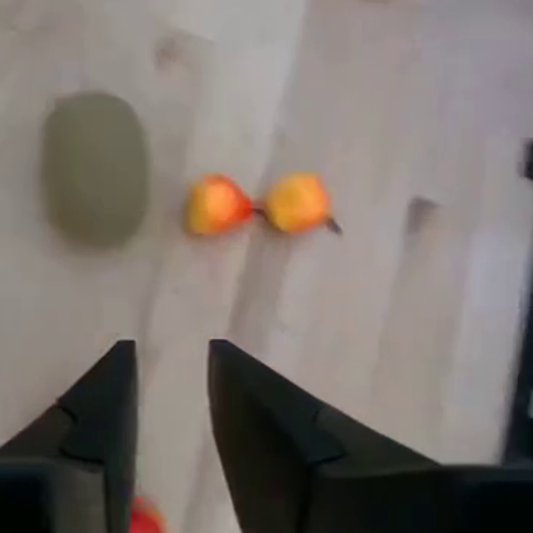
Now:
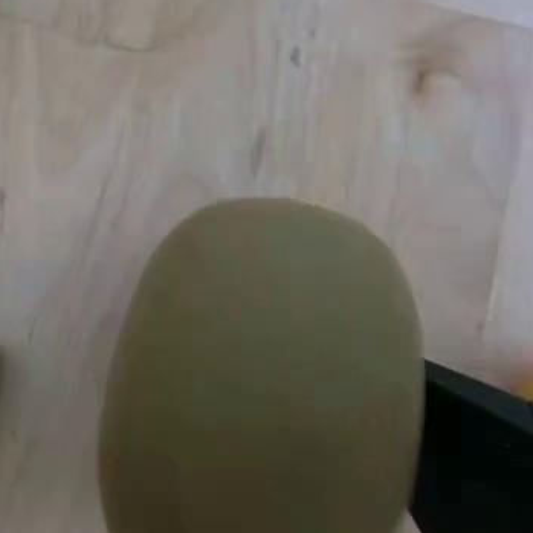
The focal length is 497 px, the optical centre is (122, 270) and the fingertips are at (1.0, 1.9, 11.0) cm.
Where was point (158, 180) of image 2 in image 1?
[33, 97]
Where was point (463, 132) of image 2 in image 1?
[180, 87]
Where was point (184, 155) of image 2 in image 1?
[46, 85]
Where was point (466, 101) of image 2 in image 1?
[182, 73]
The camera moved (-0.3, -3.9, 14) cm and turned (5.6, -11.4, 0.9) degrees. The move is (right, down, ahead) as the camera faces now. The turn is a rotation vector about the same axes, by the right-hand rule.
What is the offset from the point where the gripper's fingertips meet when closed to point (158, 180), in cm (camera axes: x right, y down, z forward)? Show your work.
Match in image 1: (33, 97)
Lens distortion: small
Corrected for the turn = (33, 97) rotated by (-5.6, 11.4, -0.9) degrees = (132, 153)
Shift in y = 153 − 180 = -27 px
Pixels from centre = 153 − 270 = -117 px
Depth = (focal length × move down − pixels from centre × move ahead) ÷ shift = (497 × (-3.9) − (-117) × 14) ÷ (-27) = (-1938.3 − (-1638)) ÷ (-27) = -300.3 ÷ (-27) = 11.1 cm
Right of the camera = (x − centre x) × depth ÷ focal length = (158 − 122) × 11.1 ÷ 497 = 0.8 cm
Down from the camera = (y − centre y) × depth ÷ focal length = (180 − 270) × 11.1 ÷ 497 = -2.0 cm
From the fingertips = (right, down, depth) − fingertips = (0.8, -2.0, 11.1) − (1.0, 1.9, 11.0) = (-0.2, -3.9, 0.1) cm
Between the fingers? no
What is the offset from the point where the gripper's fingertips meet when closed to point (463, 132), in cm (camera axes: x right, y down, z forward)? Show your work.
Match in image 1: (180, 87)
Lens distortion: small
Corrected for the turn = (180, 87) rotated by (-5.6, 11.4, -0.9) degrees = (278, 132)
Shift in x = 278 − 463 = -185 px
Pixels from centre = 278 − 122 = 156 px
Depth = (focal length × move right − pixels from centre × move ahead) ÷ shift = (497 × (-0.3) − 156 × 14) ÷ (-185) = (-149.1 − 2184) ÷ (-185) = -2333.1 ÷ (-185) = 12.6 cm
Right of the camera ≈ 8.8 cm
Down from the camera ≈ -3.6 cm
From the fingertips = (right, down, depth) − fingertips = (8.8, -3.6, 12.6) − (1.0, 1.9, 11.0) = (7.8, -5.5, 1.6) cm
Between the fingers? no
